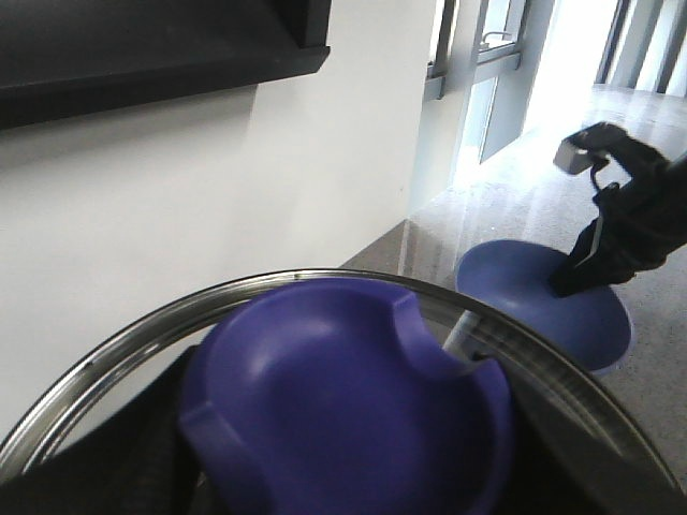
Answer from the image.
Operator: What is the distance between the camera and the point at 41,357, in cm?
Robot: Approximately 39.0 cm.
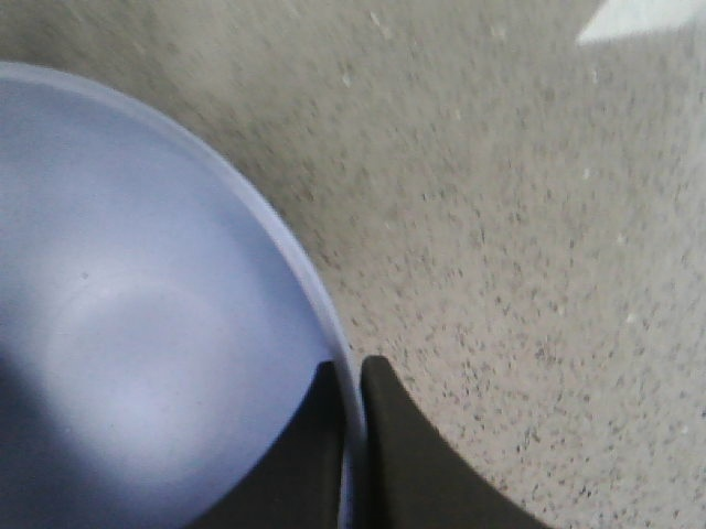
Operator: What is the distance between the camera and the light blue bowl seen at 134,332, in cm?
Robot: Approximately 15.3 cm.
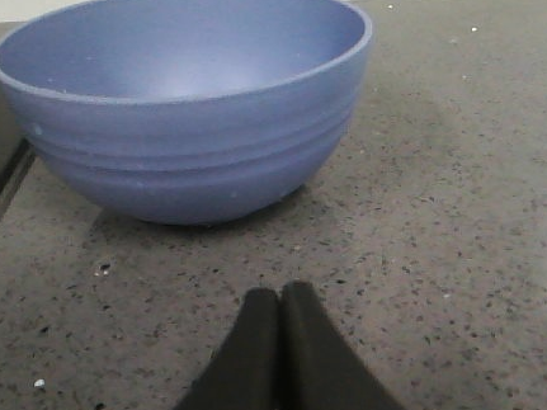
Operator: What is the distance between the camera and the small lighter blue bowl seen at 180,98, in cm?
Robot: Approximately 19.0 cm.
